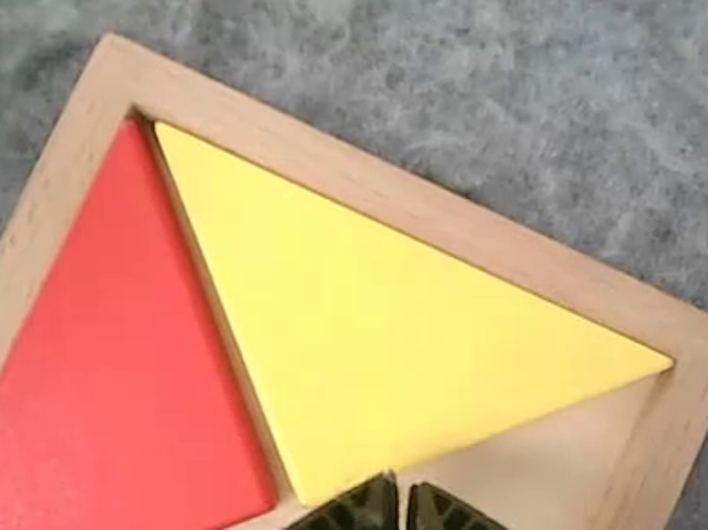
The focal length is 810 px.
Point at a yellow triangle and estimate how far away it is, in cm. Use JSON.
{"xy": [372, 326], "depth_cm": 13.8}
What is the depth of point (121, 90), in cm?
13.7
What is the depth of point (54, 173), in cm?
13.6
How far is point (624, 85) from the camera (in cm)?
15.0
